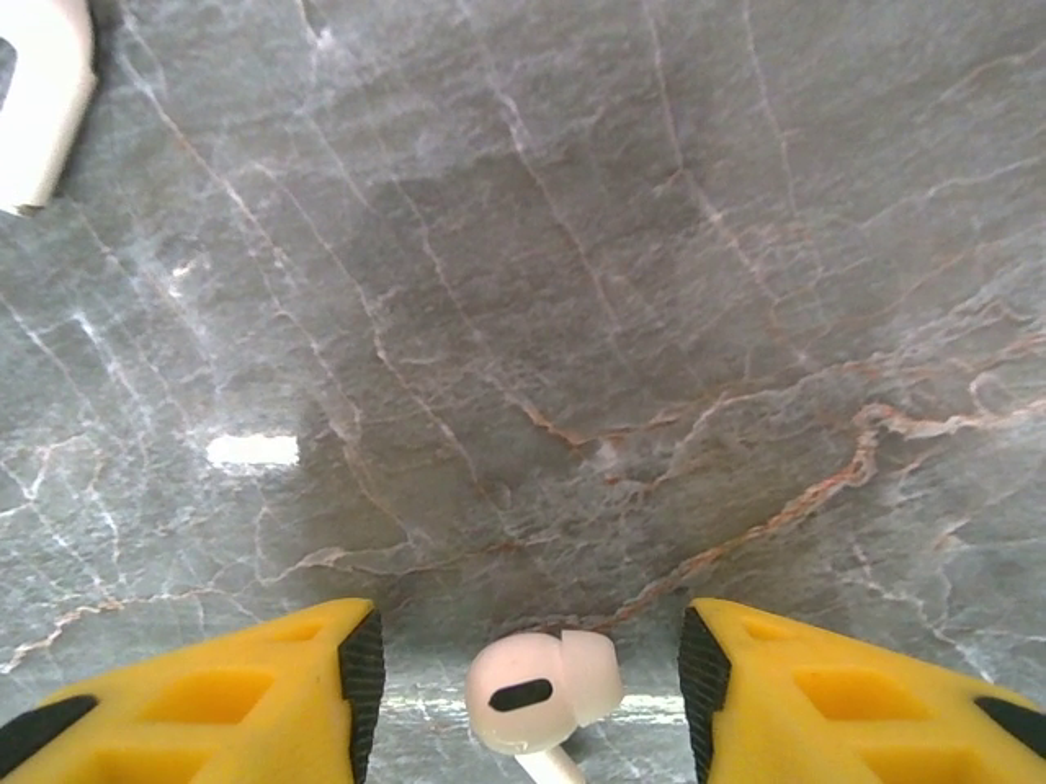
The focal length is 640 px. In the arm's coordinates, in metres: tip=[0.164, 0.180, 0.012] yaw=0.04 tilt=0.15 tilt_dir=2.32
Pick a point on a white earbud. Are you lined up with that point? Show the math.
White earbud: at (548, 678)
Going straight down, the gripper lands at: (532, 626)
Error right in the image ≈ 0.003 m
Error up in the image ≈ 0.000 m
Image right, in the arm's axes = (cos(yaw), sin(yaw)) = (cos(0.04), sin(0.04)) = (0.999, 0.040)
Image up, in the arm's axes = (-sin(yaw), cos(yaw)) = (-0.040, 0.999)
Move = error right × image right + error up × image up = 0.003 × (0.999, 0.040) + 0.000 × (-0.040, 0.999) = (0.003, 0.000) m
Goal = tip + move = (0.164, 0.180) + (0.003, 0.000) = (0.167, 0.180) m
Distance to move = √(0.003² + 0.000²) = 0.003 m
Lined up (within 0.02 m)? 0.003 < 0.02, so yes
